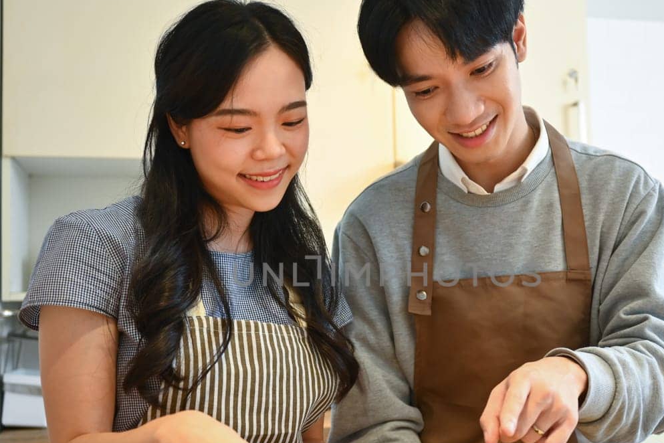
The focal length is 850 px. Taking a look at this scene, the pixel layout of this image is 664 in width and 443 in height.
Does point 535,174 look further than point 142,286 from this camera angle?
Yes

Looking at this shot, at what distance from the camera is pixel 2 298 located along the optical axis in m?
2.54

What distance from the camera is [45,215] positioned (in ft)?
9.69

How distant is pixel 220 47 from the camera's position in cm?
111

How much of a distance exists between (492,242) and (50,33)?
1838 mm

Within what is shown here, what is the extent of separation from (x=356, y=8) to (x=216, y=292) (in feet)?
6.24

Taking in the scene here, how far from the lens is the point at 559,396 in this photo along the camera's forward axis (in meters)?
0.90

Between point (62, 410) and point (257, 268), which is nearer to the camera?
point (62, 410)

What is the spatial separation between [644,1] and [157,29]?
1.83 m

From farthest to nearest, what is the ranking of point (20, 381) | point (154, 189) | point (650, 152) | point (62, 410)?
1. point (650, 152)
2. point (20, 381)
3. point (154, 189)
4. point (62, 410)

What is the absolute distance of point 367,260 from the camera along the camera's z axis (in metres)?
1.37

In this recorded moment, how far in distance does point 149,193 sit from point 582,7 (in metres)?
2.26

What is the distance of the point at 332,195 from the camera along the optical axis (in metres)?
2.78

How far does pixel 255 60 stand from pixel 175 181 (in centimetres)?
20

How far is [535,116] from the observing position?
1.38 meters

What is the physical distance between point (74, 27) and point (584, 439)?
2.06 metres

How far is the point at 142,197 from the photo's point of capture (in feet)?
3.89

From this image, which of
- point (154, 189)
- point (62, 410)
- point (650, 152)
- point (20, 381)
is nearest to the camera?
point (62, 410)

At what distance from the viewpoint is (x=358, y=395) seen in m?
1.25

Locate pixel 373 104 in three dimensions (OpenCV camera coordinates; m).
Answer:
(0.14, -0.38, 2.82)

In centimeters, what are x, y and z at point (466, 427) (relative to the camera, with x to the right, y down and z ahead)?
(20, 31, 126)

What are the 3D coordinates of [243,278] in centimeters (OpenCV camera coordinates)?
(-12, 8, 118)

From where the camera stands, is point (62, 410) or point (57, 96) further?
point (57, 96)
